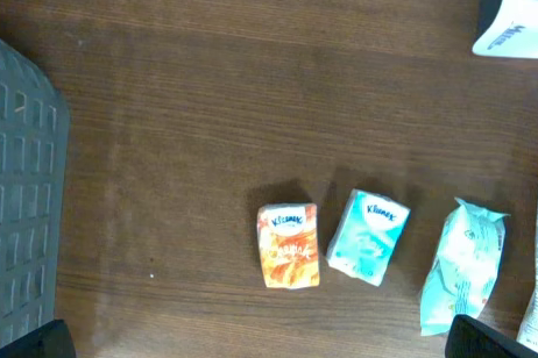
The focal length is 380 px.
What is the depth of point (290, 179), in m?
0.37
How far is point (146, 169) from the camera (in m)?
0.38
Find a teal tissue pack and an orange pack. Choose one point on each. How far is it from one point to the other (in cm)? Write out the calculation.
Teal tissue pack: at (374, 216), depth ≈ 33.8 cm
Orange pack: at (287, 221), depth ≈ 34.5 cm
Gap across the image ≈ 7.8 cm
Depth gap = 34.5 - 33.8 = 0.7 cm
Straight-line distance = √(gap across the image² + depth gap²) = √(7.8² + 0.7²) = 7.8 cm
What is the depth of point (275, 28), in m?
0.36
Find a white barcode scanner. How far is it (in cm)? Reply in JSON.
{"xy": [535, 26], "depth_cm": 30.1}
